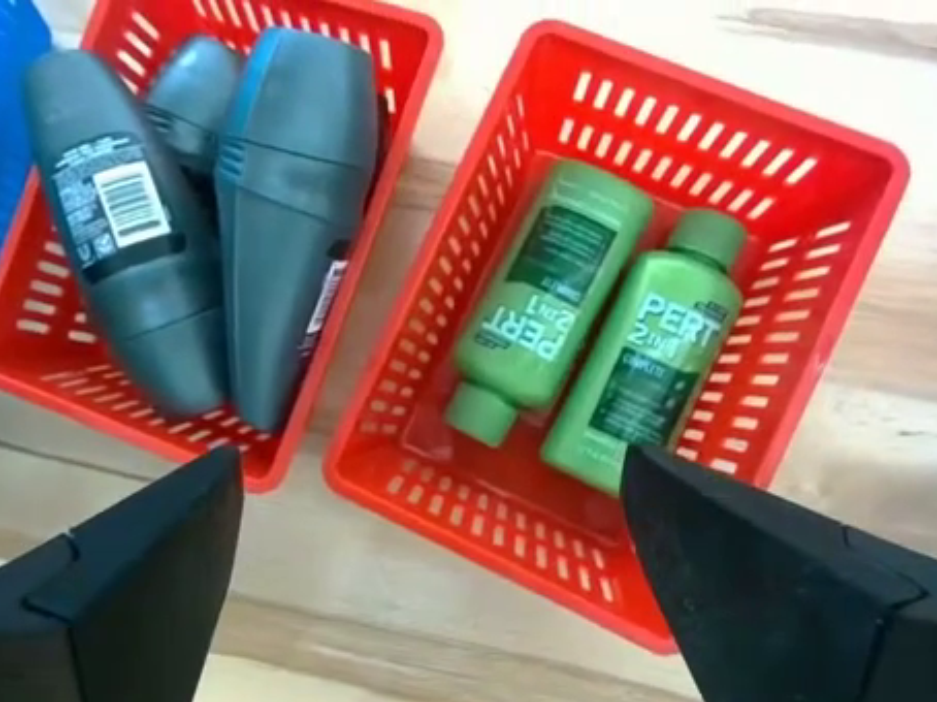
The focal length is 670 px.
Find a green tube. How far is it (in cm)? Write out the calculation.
Position in the image: (587, 217)
Edges: (471, 436), (610, 174)
Apparent span = √((610 − 471)² + (436 − 174)²) = 297 px
True span ≈ 9.9 cm
Distance from the camera = focal length × true span ÷ apparent span = 670 × 9.9 ÷ 297 = 22.3 cm
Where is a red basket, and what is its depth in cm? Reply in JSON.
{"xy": [597, 104], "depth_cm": 21.5}
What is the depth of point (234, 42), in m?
0.24
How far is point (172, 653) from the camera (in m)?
0.08
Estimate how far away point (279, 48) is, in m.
0.17
